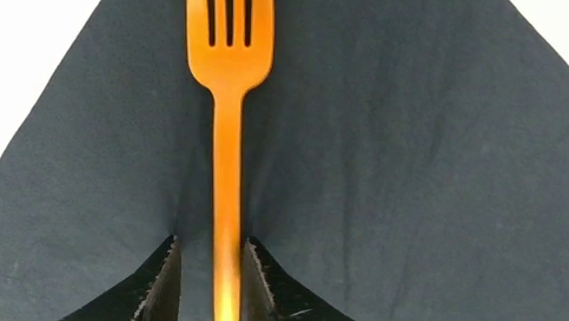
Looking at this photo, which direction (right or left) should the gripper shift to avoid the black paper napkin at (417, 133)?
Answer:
left
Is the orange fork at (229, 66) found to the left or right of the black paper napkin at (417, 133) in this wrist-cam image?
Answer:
left
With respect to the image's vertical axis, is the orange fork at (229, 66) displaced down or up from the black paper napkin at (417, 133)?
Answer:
up
